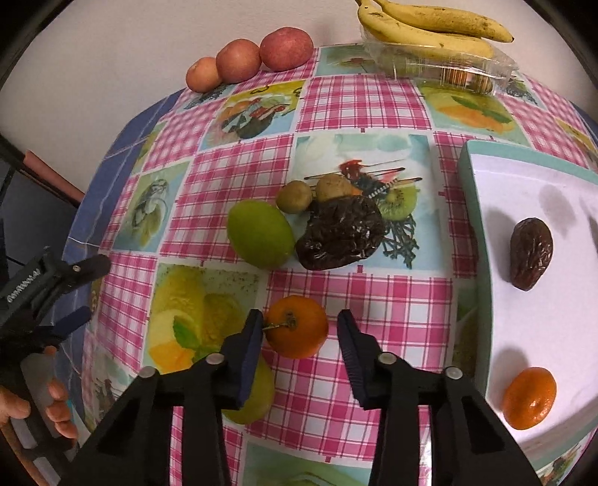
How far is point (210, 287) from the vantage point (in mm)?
171

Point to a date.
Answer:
(530,257)

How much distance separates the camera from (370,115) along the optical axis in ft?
0.568

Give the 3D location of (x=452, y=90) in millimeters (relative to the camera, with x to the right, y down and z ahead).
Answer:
(174, -187, 162)

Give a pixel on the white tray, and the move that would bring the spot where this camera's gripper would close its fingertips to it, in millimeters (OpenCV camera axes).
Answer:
(486, 209), offset (133, -70, -10)

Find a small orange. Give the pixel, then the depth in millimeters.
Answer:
[296,327], 113 millimeters

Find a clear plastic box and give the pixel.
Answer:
(448, 67)

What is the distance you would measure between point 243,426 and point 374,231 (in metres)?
0.158

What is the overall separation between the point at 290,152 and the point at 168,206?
0.146m

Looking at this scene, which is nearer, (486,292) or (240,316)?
(486,292)

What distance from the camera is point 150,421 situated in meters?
0.044

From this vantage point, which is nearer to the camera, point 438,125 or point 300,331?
point 300,331

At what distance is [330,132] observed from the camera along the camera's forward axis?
0.592 feet

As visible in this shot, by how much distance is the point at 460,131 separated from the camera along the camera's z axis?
14.1 cm

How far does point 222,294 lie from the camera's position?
166 millimetres

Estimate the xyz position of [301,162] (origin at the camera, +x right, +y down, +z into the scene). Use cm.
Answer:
(0.3, -7.9, 18.1)

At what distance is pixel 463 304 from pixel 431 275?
0.095 feet

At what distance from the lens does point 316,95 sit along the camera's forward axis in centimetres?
20.6

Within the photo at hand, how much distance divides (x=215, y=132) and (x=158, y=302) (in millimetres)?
201

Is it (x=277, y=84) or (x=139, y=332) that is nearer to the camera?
(x=139, y=332)

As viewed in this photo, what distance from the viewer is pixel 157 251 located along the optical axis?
20.3 centimetres

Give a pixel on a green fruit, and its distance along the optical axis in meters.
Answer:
[259, 233], 0.133 meters
